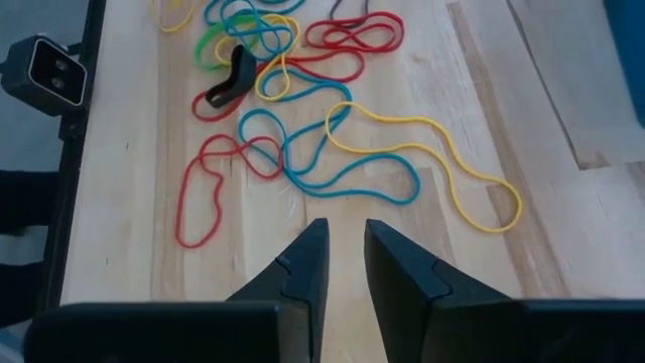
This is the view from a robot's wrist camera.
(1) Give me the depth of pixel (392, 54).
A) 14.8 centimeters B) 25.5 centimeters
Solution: B
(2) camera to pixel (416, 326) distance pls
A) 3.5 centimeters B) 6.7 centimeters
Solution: B
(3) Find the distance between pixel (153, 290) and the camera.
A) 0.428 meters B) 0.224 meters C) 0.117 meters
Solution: B
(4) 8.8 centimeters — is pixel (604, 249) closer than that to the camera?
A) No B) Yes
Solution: A
